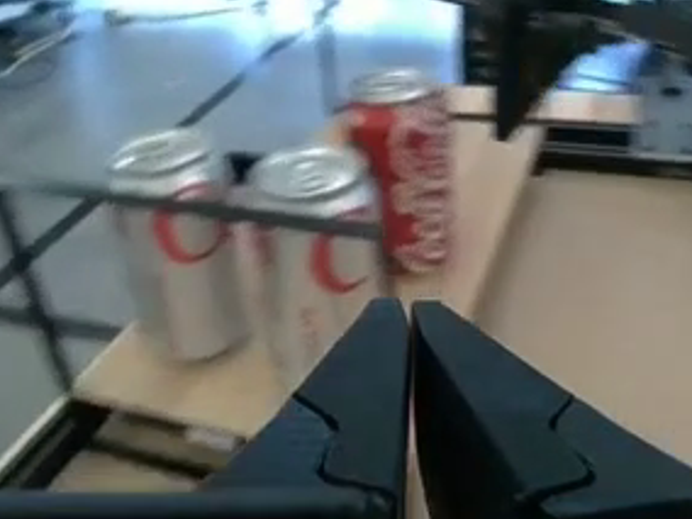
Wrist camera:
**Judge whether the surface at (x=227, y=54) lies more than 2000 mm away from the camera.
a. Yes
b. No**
a

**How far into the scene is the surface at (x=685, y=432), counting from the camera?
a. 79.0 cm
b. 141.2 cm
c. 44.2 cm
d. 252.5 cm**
c

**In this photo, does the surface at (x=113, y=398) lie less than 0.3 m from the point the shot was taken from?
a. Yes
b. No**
b

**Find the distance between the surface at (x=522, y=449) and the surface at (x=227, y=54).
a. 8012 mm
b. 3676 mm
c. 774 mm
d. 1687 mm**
b

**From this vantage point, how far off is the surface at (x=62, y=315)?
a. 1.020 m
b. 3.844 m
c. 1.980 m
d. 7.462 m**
c

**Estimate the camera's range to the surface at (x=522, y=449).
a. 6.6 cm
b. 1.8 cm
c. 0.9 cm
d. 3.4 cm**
a

